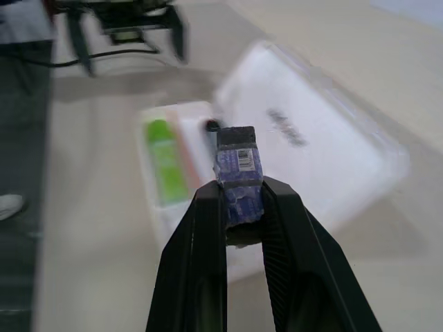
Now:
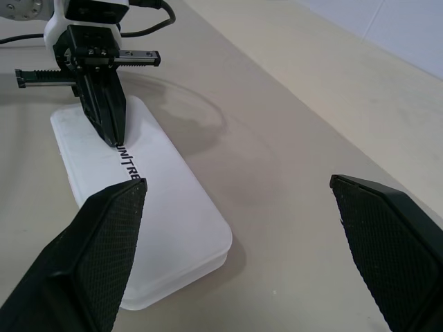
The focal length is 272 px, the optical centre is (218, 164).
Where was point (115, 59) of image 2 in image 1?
moved
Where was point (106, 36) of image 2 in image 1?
moved
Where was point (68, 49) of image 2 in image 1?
moved
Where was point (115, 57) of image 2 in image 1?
moved
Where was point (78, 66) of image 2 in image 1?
moved
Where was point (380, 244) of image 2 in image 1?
on the gripper
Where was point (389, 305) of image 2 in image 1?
on the gripper
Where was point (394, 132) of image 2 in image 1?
out of view
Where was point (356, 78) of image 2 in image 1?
out of view
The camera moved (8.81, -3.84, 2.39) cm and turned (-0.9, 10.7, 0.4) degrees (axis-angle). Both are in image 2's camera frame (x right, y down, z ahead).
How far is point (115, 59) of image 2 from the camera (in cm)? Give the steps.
Same point in image 1: it moved, so can't triangulate
Depth by eye: about 23.9 cm
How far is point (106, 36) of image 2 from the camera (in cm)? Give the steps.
Same point in image 1: it moved, so can't triangulate
Depth by eye: about 23.4 cm
